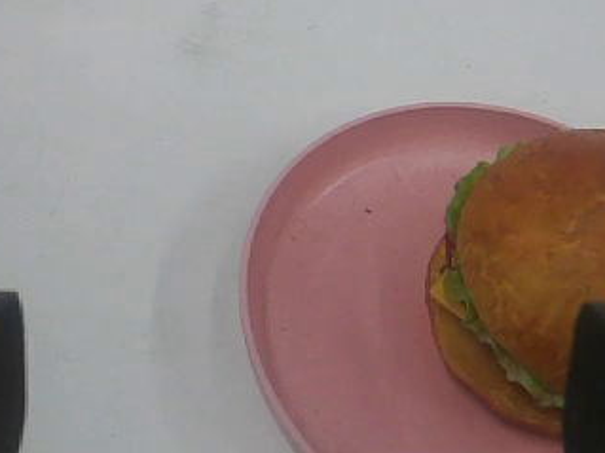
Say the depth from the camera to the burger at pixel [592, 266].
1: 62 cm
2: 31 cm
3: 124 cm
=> 2
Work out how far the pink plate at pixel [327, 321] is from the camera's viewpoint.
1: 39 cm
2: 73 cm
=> 1
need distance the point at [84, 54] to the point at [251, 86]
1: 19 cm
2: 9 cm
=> 2
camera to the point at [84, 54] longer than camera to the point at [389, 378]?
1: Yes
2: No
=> 1
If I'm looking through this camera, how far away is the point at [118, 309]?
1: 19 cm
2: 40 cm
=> 2
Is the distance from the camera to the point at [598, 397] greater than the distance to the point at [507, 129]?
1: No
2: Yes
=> 1
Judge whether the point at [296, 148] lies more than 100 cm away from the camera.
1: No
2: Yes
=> 1
